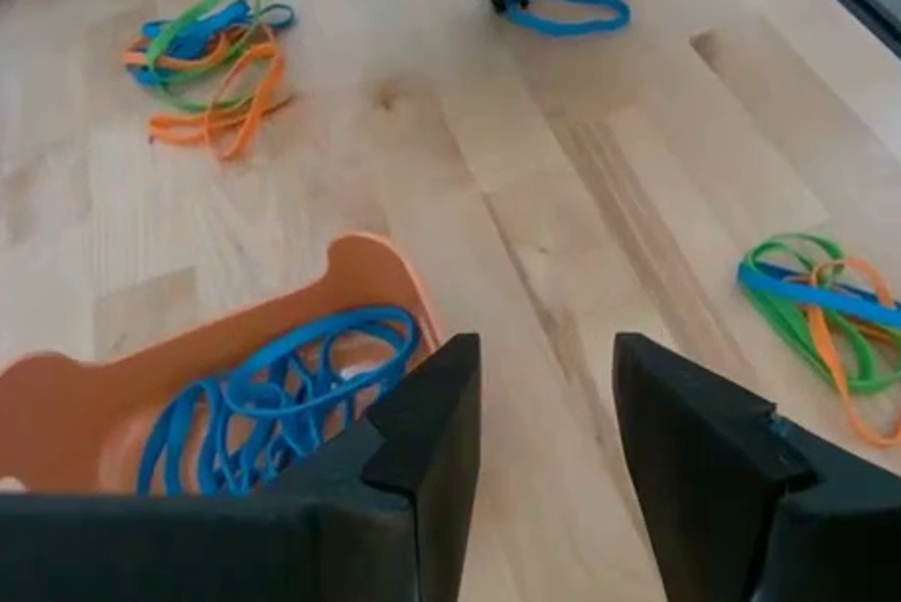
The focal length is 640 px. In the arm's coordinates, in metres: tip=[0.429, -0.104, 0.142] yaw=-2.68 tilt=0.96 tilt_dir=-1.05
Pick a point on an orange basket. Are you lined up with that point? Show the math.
Orange basket: at (176, 383)
Where the gripper would land if lowered vertically: (560, 544)
Error right in the image ~ -0.149 m
Error up in the image ~ 0.058 m
Image right, in the arm's axes = (cos(yaw), sin(yaw)) = (cos(-2.68), sin(-2.68)) = (-0.895, -0.445)
Image up, in the arm's axes = (-sin(yaw), cos(yaw)) = (0.445, -0.895)
Move = error right * image right + error up * image up = -0.149 * (-0.895, -0.445) + 0.058 * (0.445, -0.895) = (0.159, 0.014) m
New position = tip + move = (0.429, -0.104) + (0.159, 0.014) = (0.588, -0.090) m
Distance to move = sqrt(0.159**2 + 0.014**2) = 0.160 m
Lined up (within 0.02 m)? 0.160 >= 0.02, so no
